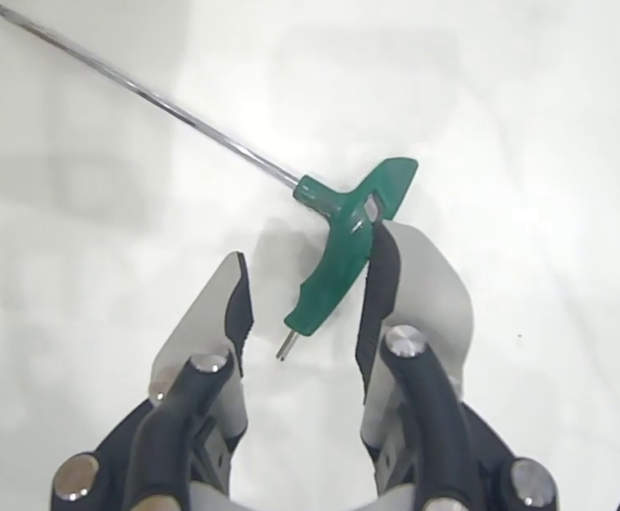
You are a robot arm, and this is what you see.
[request] Which object lies further away from the lens, the spot at pixel 606,182 or the spot at pixel 215,432?
[reply] the spot at pixel 606,182
[request] Relative to the camera, is the spot at pixel 449,398 nearer than the spot at pixel 619,345? (yes/no)
[reply] yes
[request] What's the depth to the spot at pixel 177,497?
[reply] 0.060 m
[request] The spot at pixel 442,125 is how far from the camera?
[reply] 0.149 m
[request] What depth does the camera see the spot at pixel 505,291 at?
[reply] 0.157 m
[request] How distant is the spot at pixel 442,125 from the spot at pixel 505,291?
[reply] 0.072 m
